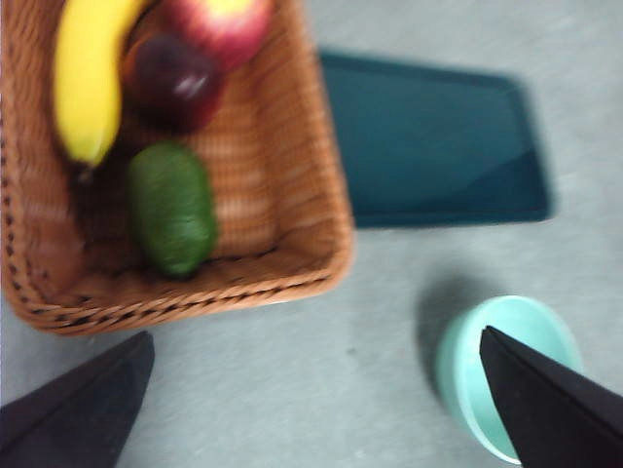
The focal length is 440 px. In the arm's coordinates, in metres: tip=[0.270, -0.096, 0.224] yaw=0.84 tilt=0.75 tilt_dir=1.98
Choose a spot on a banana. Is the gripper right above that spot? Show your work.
Banana: pixel (86, 73)
Going straight down, the gripper lands at: (212, 361)
Offset right in the image ≈ -0.095 m
Offset up in the image ≈ 0.165 m
Image right, in the arm's axes = (cos(yaw), sin(yaw)) = (cos(0.84), sin(0.84)) = (0.667, 0.745)
Image up, in the arm's axes = (-sin(yaw), cos(yaw)) = (-0.745, 0.667)
Move = offset right × image right + offset up × image up = -0.095 × (0.667, 0.745) + 0.165 × (-0.745, 0.667) = (-0.186, 0.039) m
Target = tip + move = (0.270, -0.096) + (-0.186, 0.039) = (0.084, -0.057) m
Distance to move = √((-0.186)² + 0.039²) = 0.190 m
Lined up (within 0.02 m)? 0.190 ≥ 0.02, so no
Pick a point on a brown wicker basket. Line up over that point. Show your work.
Brown wicker basket: pixel (329, 218)
Going straight down, the gripper lands at: (212, 361)
Offset right in the image ≈ 0.062 m
Offset up in the image ≈ 0.090 m
Image right, in the arm's axes = (cos(yaw), sin(yaw)) = (cos(0.84), sin(0.84)) = (0.667, 0.745)
Image up, in the arm's axes = (-sin(yaw), cos(yaw)) = (-0.745, 0.667)
Move = offset right × image right + offset up × image up = 0.062 × (0.667, 0.745) + 0.090 × (-0.745, 0.667) = (-0.026, 0.106) m
Target = tip + move = (0.270, -0.096) + (-0.026, 0.106) = (0.244, 0.010) m
Distance to move = √((-0.026)² + 0.106²) = 0.109 m
Lined up before moving (within 0.02 m)? 0.109 ≥ 0.02, so no
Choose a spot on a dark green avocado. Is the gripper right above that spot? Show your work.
Dark green avocado: pixel (174, 207)
Going straight down, the gripper lands at: (212, 361)
Offset right in the image ≈ -0.038 m
Offset up in the image ≈ 0.087 m
Image right, in the arm's axes = (cos(yaw), sin(yaw)) = (cos(0.84), sin(0.84)) = (0.667, 0.745)
Image up, in the arm's axes = (-sin(yaw), cos(yaw)) = (-0.745, 0.667)
Move = offset right × image right + offset up × image up = -0.038 × (0.667, 0.745) + 0.087 × (-0.745, 0.667) = (-0.090, 0.030) m
Target = tip + move = (0.270, -0.096) + (-0.090, 0.030) = (0.180, -0.066) m
Distance to move = √((-0.090)² + 0.030²) = 0.095 m
Lined up (within 0.02 m)? 0.095 ≥ 0.02, so no
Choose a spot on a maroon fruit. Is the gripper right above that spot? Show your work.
Maroon fruit: pixel (176, 79)
Going straight down, the gripper lands at: (212, 361)
Offset right in the image ≈ -0.044 m
Offset up in the image ≈ 0.161 m
Image right, in the arm's axes = (cos(yaw), sin(yaw)) = (cos(0.84), sin(0.84)) = (0.667, 0.745)
Image up, in the arm's axes = (-sin(yaw), cos(yaw)) = (-0.745, 0.667)
Move = offset right × image right + offset up × image up = -0.044 × (0.667, 0.745) + 0.161 × (-0.745, 0.667) = (-0.149, 0.075) m
Target = tip + move = (0.270, -0.096) + (-0.149, 0.075) = (0.121, -0.021) m
Distance to move = √((-0.149)² + 0.075²) = 0.167 m
Lined up (within 0.02 m)? 0.167 ≥ 0.02, so no
